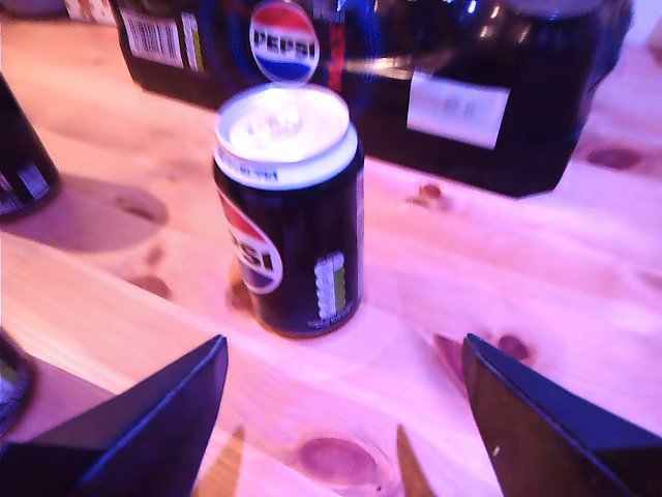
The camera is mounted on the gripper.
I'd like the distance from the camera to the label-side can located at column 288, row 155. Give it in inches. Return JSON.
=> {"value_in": 6.8}
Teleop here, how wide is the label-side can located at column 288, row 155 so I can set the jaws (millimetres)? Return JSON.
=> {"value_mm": 59}
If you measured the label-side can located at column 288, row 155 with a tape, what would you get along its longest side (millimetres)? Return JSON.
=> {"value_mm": 119}
